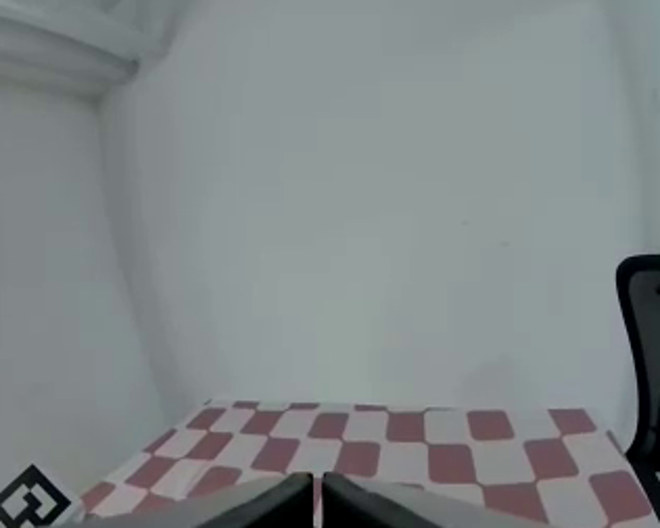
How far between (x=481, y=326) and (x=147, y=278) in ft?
4.835

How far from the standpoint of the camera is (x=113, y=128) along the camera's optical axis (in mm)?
1350

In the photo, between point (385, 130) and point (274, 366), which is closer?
point (385, 130)

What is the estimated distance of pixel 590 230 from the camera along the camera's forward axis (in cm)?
85.9

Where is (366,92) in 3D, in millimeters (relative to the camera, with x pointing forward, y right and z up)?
(1003, 121, 566)

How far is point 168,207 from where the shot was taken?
130.7 cm

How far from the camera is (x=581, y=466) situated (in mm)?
306

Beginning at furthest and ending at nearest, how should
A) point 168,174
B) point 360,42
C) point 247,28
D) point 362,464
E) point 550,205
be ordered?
point 168,174, point 247,28, point 360,42, point 550,205, point 362,464

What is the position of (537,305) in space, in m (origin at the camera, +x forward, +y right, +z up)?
(0.939, 0.688, -0.119)

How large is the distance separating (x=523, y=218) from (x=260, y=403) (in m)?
0.931

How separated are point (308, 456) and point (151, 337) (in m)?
1.383

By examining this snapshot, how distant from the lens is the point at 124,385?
132.1 cm

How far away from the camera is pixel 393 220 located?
1.042 metres

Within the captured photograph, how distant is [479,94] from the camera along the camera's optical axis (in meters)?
0.905

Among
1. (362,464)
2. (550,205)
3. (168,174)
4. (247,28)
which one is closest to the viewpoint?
(362,464)

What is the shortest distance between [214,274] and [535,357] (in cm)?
127.7

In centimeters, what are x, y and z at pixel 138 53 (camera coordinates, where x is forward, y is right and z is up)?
(118.9, -83.2, 97.7)

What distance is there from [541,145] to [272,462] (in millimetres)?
1105

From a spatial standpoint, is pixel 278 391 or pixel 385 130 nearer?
pixel 385 130

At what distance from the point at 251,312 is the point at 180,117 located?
2.863ft

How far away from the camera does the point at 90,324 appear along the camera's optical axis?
4.027 feet

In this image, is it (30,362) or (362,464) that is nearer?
(362,464)

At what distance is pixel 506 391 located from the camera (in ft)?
3.285
